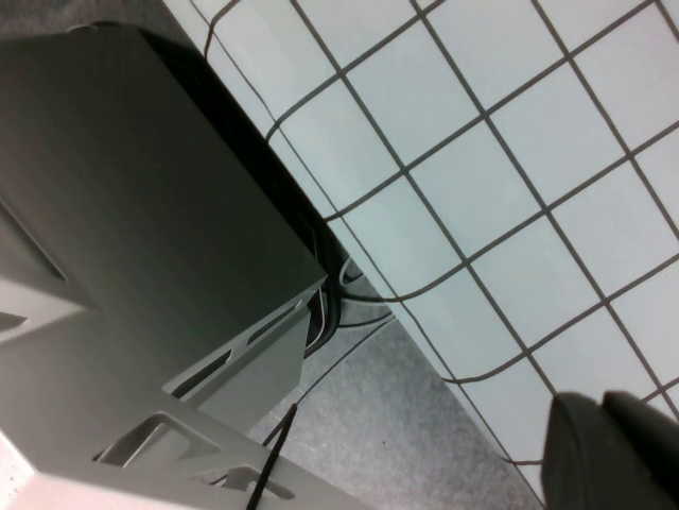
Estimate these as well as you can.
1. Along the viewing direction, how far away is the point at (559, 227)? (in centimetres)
28.8
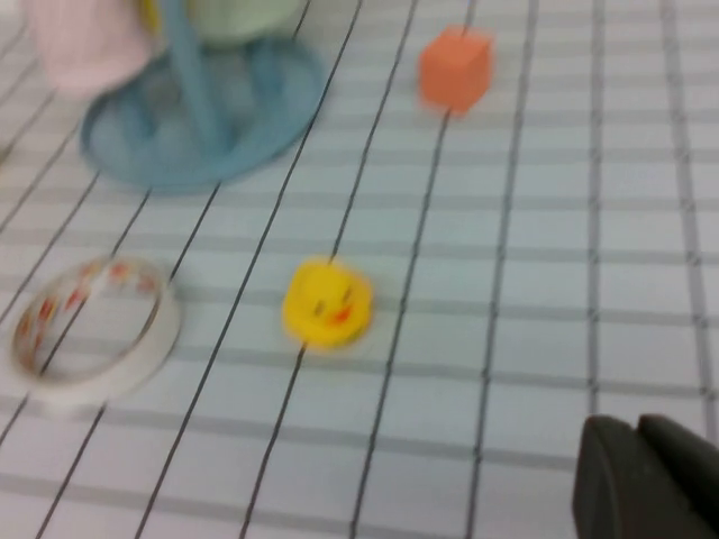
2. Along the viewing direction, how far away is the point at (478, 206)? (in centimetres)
40.8
